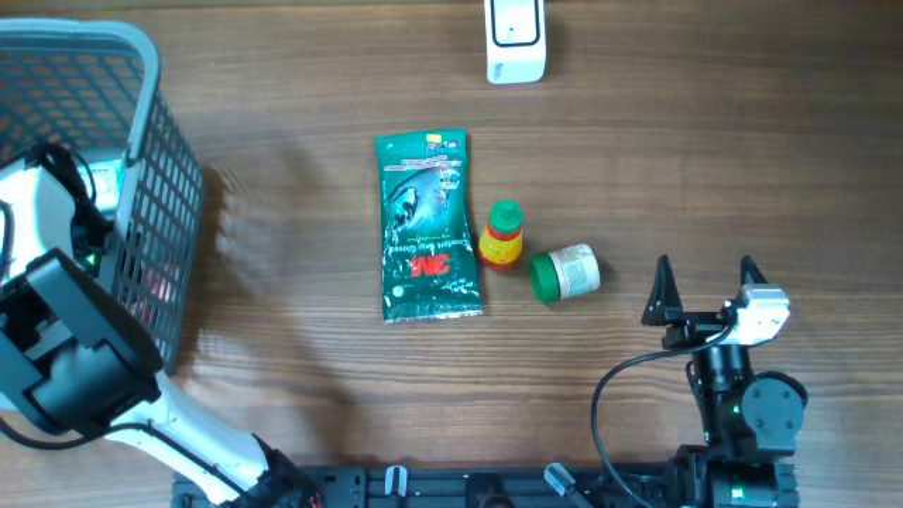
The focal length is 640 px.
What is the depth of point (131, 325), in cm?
52.8
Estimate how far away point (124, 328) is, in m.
0.51
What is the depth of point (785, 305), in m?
0.69
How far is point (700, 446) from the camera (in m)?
0.71
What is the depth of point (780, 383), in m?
0.59
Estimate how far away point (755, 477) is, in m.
0.63
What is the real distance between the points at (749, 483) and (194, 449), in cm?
53.2
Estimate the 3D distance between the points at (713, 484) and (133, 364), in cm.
53.7
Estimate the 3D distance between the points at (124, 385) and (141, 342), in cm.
3.7
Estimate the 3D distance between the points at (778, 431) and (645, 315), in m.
0.19
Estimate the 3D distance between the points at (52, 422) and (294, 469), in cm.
30.3
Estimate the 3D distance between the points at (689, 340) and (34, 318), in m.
0.62
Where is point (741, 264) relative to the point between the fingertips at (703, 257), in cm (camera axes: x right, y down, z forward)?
4.7, 0.8, 0.7
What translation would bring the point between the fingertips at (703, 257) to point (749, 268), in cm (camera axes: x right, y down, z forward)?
4.9, 1.3, -1.1
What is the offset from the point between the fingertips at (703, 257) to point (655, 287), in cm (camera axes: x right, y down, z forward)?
-5.7, 3.4, -0.7
